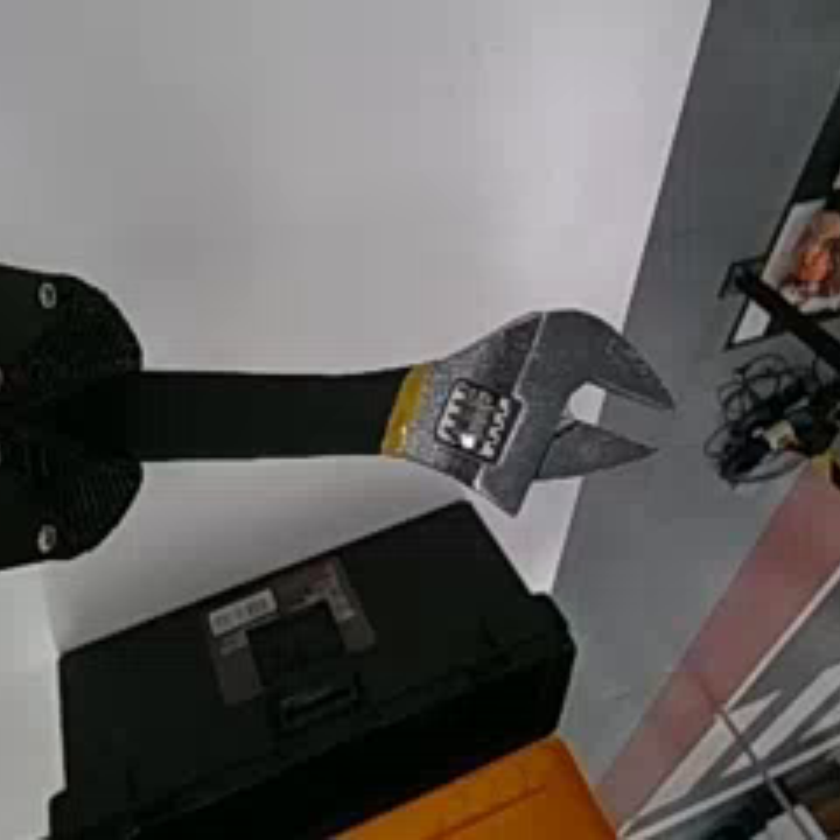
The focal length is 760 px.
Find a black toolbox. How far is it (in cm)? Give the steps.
Position in the image: (271, 712)
Endpoints: (55, 799), (555, 607)
Span in pixels = sqrt((555 - 55)^2 + (799 - 607)^2) = 536 px
Real span ≈ 34.3 cm
Depth = focal length * real span / span in pixels = 760 * 34.3 / 536 = 48.6 cm
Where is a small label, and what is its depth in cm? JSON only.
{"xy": [246, 610], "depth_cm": 55.2}
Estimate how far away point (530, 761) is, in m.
0.658
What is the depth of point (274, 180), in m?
0.361
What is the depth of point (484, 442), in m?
0.184
